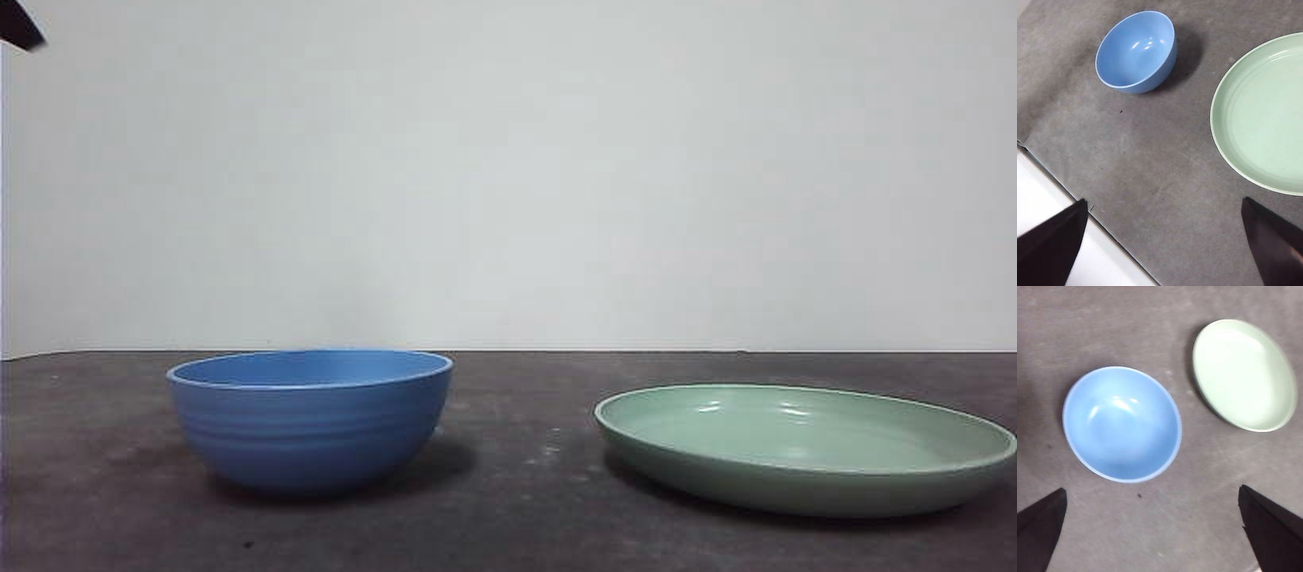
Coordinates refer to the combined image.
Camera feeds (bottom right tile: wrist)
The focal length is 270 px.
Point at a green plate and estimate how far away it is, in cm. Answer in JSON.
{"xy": [1244, 375], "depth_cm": 46.7}
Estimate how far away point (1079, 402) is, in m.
0.31
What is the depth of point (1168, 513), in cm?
35.1
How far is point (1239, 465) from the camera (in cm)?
41.2
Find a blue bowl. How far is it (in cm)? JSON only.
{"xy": [1123, 423], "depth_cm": 35.3}
